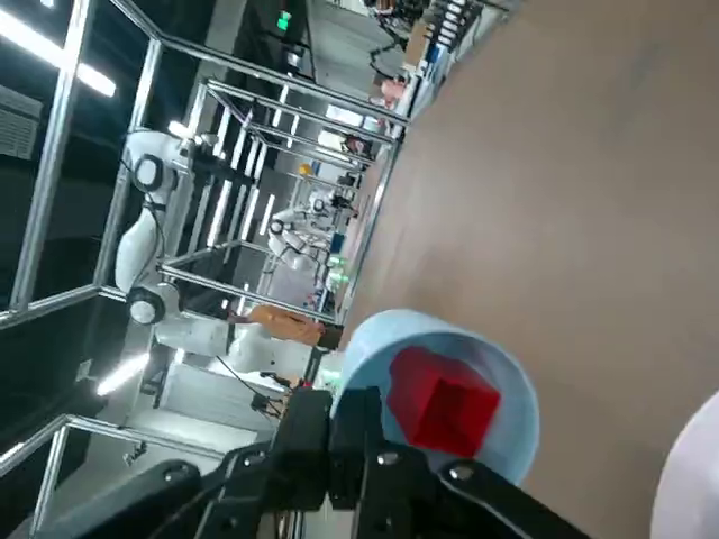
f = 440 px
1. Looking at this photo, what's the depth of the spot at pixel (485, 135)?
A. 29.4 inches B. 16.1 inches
A
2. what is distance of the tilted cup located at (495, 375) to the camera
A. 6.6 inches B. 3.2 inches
A
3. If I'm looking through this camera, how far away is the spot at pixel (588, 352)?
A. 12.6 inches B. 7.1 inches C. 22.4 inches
A
